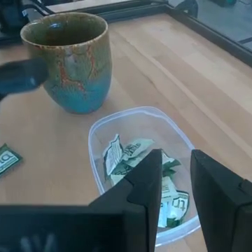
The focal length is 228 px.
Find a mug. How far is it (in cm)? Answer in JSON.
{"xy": [68, 59], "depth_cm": 24.4}
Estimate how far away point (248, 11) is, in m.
3.11
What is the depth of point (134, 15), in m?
0.59
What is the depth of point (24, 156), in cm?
27.3
